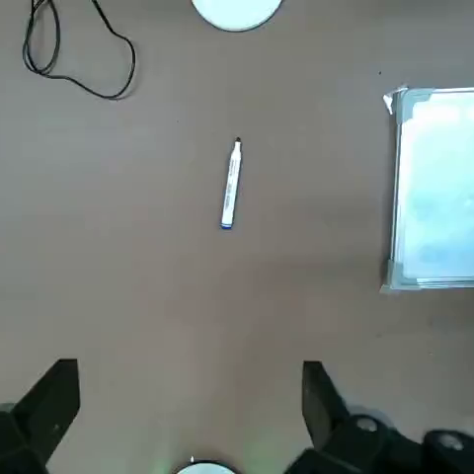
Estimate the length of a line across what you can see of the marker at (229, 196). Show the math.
Actual size: about 13.7 cm
Opposite edges: (225, 229), (238, 138)
Size in the image = sqrt((238 - 225)^2 + (229 - 138)^2) = 92 px
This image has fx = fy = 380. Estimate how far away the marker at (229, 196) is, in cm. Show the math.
Distance = focal length * actual size / size in the image = 380 * 13.7 / 92 = 56.6 cm
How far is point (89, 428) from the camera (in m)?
0.67
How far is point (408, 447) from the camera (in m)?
0.10
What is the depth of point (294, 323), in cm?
62.2
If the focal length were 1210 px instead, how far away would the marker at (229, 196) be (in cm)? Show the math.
Distance = focal length * actual size / size in the image = 1210 * 13.7 / 92 = 180.2 cm
